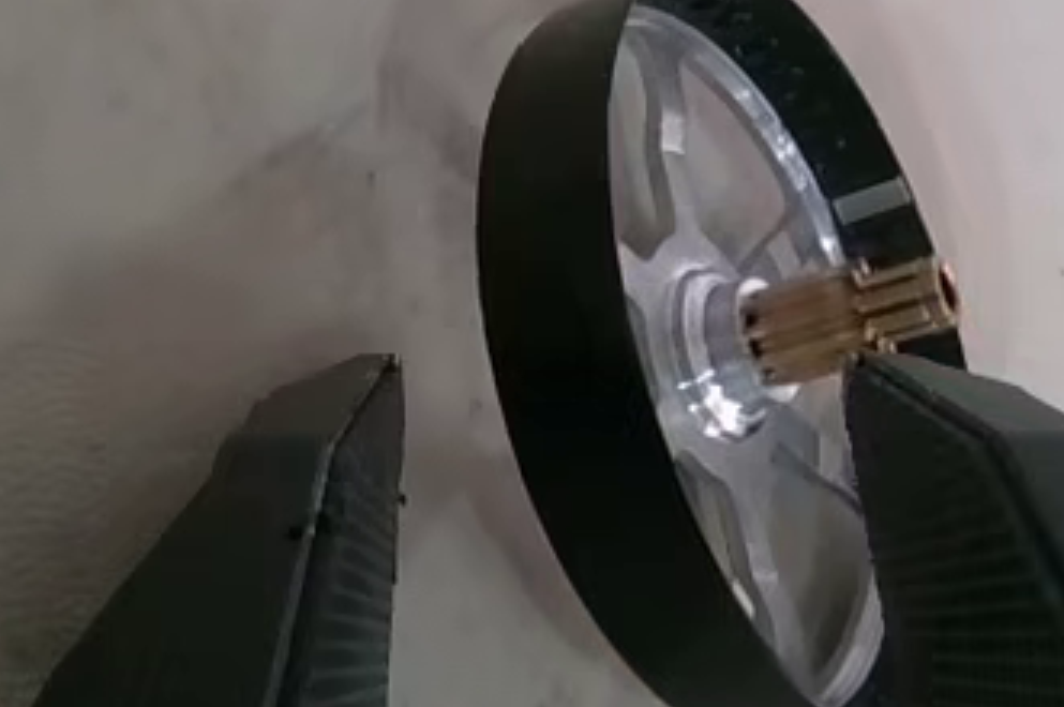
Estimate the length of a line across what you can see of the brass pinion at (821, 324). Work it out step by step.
Real span: about 2.6 cm
Endpoints: (747, 342), (957, 293)
Span in the image = sqrt((957 - 747)^2 + (342 - 293)^2) = 216 px
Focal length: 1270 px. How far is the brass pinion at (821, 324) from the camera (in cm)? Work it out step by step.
Depth = focal length * real span / span in the image = 1270 * 2.6 / 216 = 15.3 cm
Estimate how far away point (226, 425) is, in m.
0.093
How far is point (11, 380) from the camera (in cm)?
8.1
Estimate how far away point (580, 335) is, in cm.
10.4
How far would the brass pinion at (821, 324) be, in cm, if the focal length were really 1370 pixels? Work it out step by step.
Depth = focal length * real span / span in the image = 1370 * 2.6 / 216 = 16.5 cm
